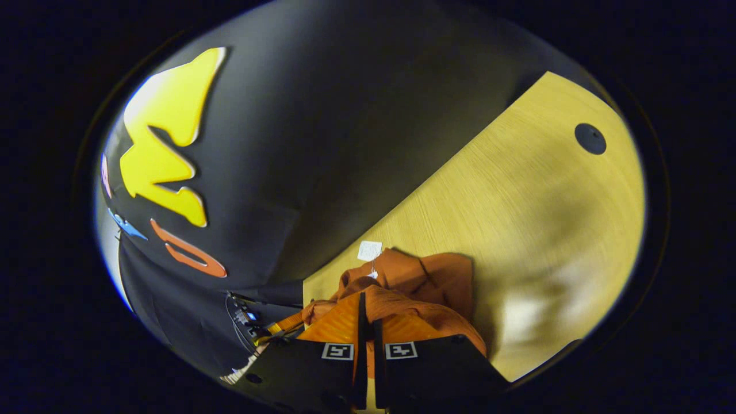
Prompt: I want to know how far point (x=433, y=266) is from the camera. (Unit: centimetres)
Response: 22.7 centimetres

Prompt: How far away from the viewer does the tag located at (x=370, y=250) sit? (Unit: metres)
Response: 0.379 metres

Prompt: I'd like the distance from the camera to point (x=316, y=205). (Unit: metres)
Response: 0.278 metres

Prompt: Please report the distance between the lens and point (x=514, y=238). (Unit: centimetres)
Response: 15.3 centimetres

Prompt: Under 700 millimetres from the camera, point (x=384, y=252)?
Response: yep

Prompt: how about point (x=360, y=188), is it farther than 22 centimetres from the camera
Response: yep

